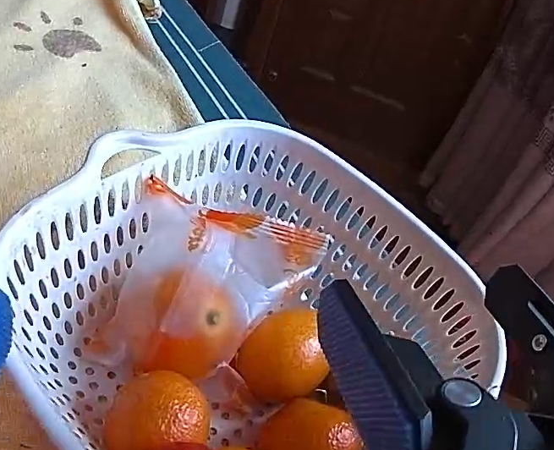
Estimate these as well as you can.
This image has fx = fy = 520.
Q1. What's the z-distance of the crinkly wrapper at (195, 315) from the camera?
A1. 18.7 centimeters.

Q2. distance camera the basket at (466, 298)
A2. 21.4 centimeters.

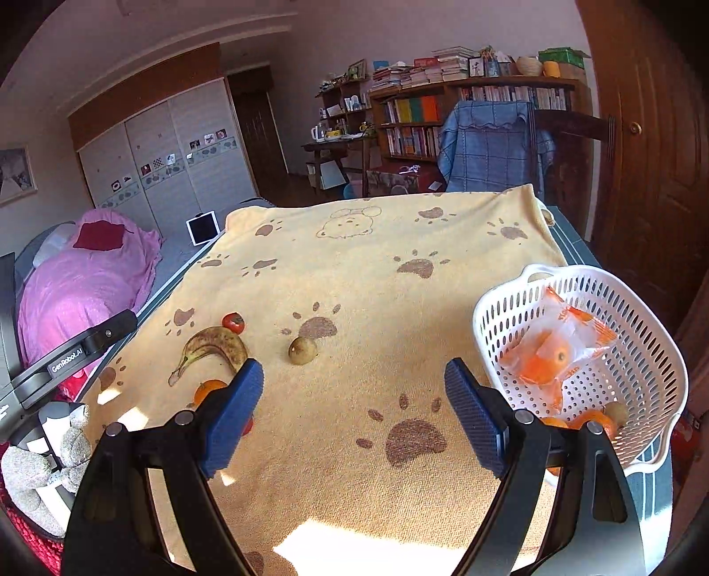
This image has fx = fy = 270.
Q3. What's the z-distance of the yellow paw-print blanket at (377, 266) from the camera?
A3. 35.6 centimeters.

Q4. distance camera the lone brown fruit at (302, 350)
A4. 25.0 centimeters.

